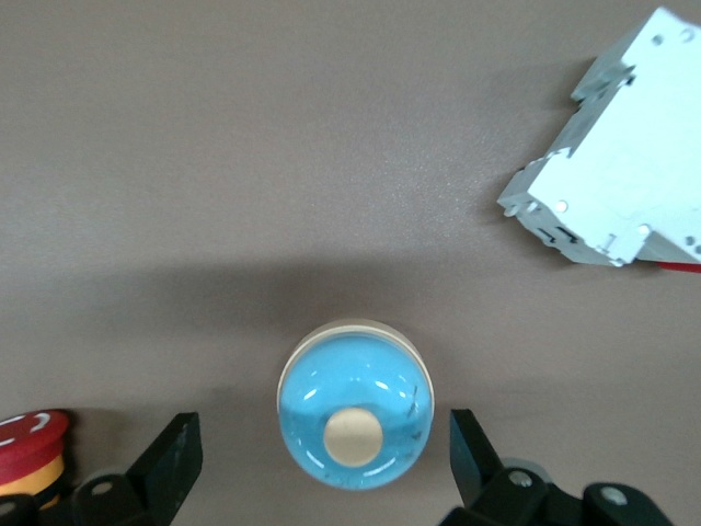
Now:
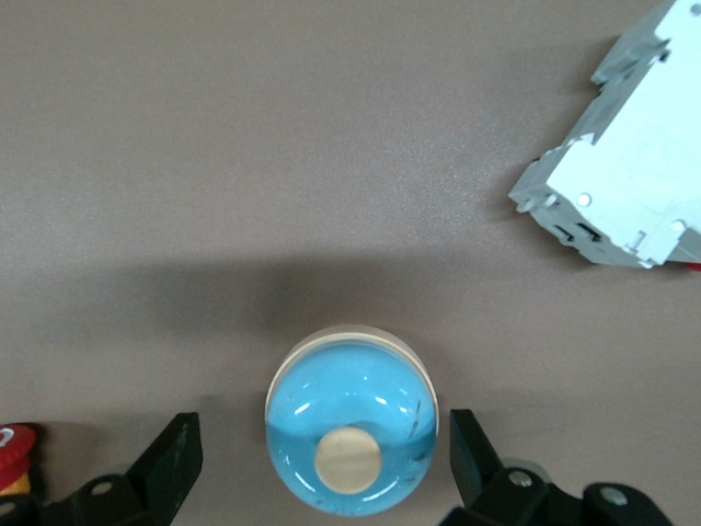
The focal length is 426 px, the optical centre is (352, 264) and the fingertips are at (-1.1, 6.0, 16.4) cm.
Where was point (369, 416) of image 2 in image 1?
[371, 399]
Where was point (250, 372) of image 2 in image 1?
[263, 361]
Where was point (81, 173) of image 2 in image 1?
[108, 181]
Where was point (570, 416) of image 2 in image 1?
[553, 401]
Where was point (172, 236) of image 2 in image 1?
[191, 238]
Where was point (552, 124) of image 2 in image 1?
[536, 136]
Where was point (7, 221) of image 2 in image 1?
[41, 225]
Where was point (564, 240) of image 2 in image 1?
[547, 241]
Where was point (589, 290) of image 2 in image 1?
[570, 287]
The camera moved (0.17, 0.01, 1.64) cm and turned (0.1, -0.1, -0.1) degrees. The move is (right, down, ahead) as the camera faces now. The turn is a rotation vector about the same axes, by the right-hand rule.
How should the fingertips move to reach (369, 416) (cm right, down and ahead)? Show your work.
In image 1: (371, 399)
Lens distortion: small
With the camera's turn undone = (371, 399) rotated by (-0.1, 0.1, 0.1) degrees = (372, 400)
Disparity in y = 400 - 416 = -16 px
Pixels from centre = 400 - 264 = 136 px
Depth = (focal length * move down - pixels from centre * move ahead) / disparity = (426 * 0.01 - 136 * 1.64) / (-16) = (4.26 - 223.04) / (-16) = -218.78 / (-16) = 13.7 cm
Right of the camera = (x - centre x) * depth / focal length = (369 - 352) * 13.7 / 426 = 0.5 cm
Down from the camera = (y - centre y) * depth / focal length = (416 - 264) * 13.7 / 426 = 4.9 cm
Offset = (right, down, depth) - fingertips = (0.5, 4.9, 13.7) - (-1.1, 6.0, 16.4) = (1.6, -1.1, -2.7) cm
Between the fingers? maybe
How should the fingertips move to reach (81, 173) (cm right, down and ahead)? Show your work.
In image 1: (108, 181)
Lens distortion: small
With the camera's turn undone = (108, 181) rotated by (-0.1, 0.1, 0.1) degrees = (109, 181)
Disparity in x = 109 - 81 = 28 px
Pixels from centre = 109 - 352 = -243 px
Depth = (focal length * move right - pixels from centre * move ahead) / disparity = (426 * 0.17 - (-243) * 1.64) / 28 = (72.42 - (-398.52)) / 28 = 470.94 / 28 = 16.8 cm
Right of the camera ≈ -10.9 cm
Down from the camera ≈ -3.6 cm
Offset = (right, down, depth) - fingertips = (-10.9, -3.6, 16.8) - (-1.1, 6.0, 16.4) = (-9.8, -9.6, 0.4) cm
Between the fingers? no
